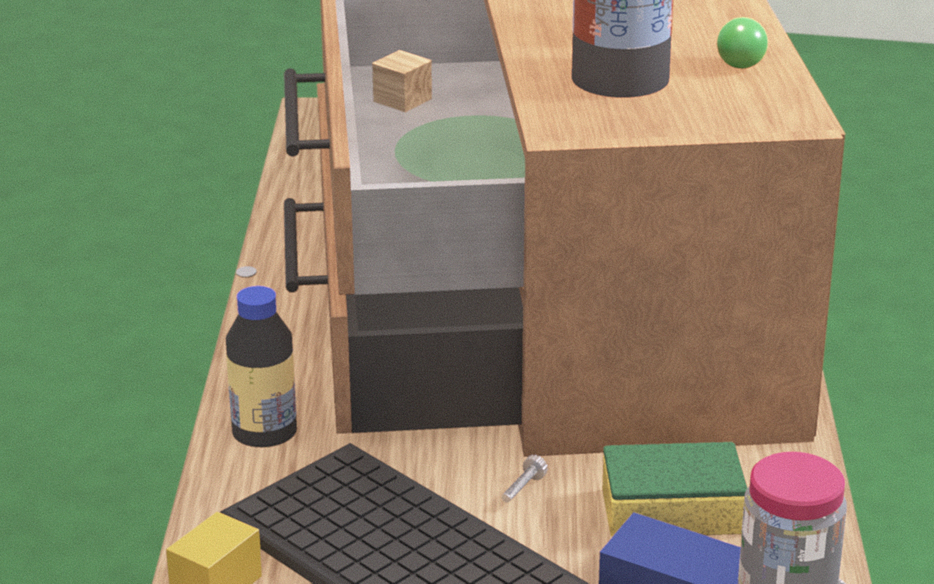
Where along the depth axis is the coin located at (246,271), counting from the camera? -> approximately 1.86 m
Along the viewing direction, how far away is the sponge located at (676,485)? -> approximately 1.49 m
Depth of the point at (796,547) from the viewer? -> approximately 1.32 m
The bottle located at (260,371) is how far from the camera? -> approximately 1.58 m
